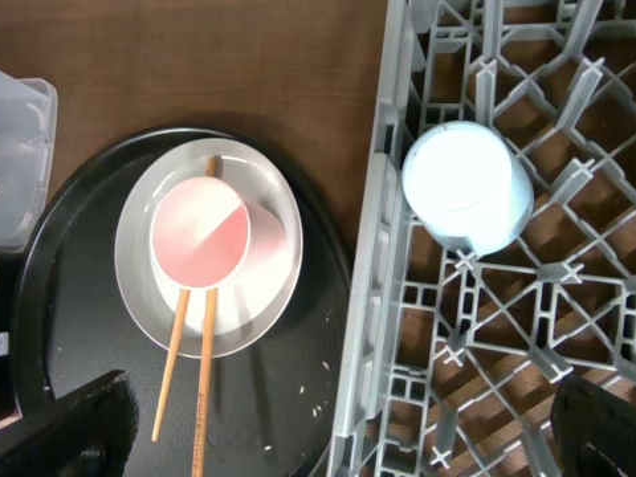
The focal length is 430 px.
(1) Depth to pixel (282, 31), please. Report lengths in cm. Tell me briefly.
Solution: In camera coordinates, pixel (282, 31) has a depth of 39.3 centimeters.
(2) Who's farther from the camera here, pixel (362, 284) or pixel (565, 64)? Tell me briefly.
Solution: Between pixel (565, 64) and pixel (362, 284), the one that lies farther from the camera is pixel (565, 64).
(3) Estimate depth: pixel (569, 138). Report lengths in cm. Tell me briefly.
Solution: Pixel (569, 138) has a depth from the camera of 29.6 centimeters.
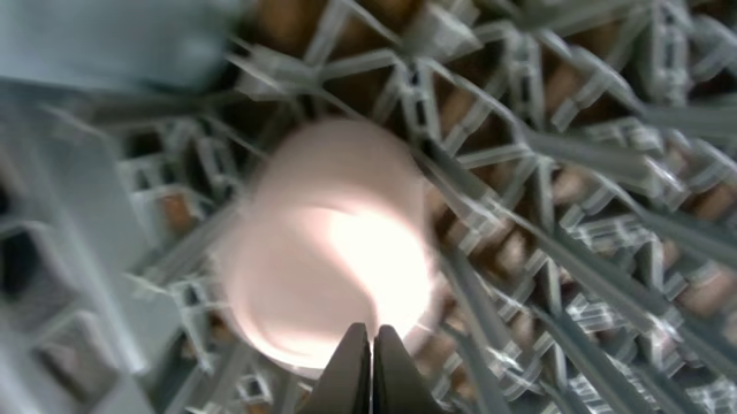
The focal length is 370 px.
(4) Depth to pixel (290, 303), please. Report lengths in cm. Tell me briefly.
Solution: In camera coordinates, pixel (290, 303) has a depth of 10.2 centimeters.
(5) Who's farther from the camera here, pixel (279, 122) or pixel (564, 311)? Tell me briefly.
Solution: Between pixel (564, 311) and pixel (279, 122), the one that lies farther from the camera is pixel (564, 311).
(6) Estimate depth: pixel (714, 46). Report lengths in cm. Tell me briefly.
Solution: Pixel (714, 46) has a depth from the camera of 16.5 centimeters.
